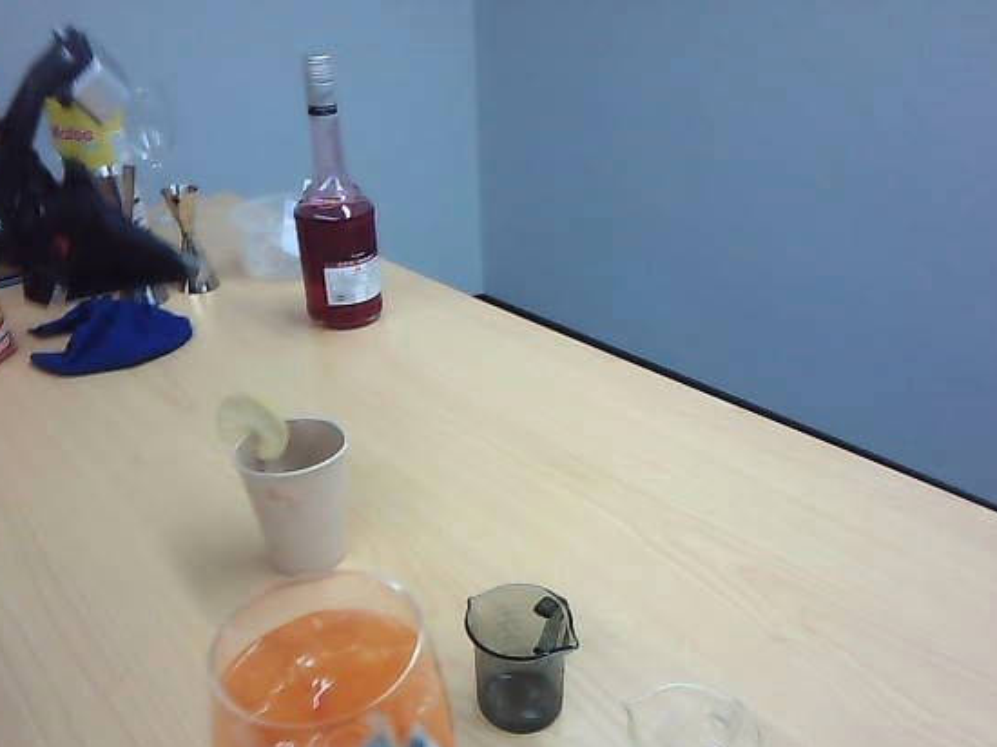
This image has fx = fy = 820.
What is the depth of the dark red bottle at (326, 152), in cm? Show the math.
Actual size ≈ 28.1 cm
Edges: (314, 55), (348, 326)
Apparent size = √((348 - 314)² + (326 - 55)²) = 273 px
Depth = focal length · actual size / apparent size = 820 · 28.1 / 273 = 84.4 cm
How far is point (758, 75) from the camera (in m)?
1.626
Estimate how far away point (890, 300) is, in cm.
158.3
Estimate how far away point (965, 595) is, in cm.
54.3
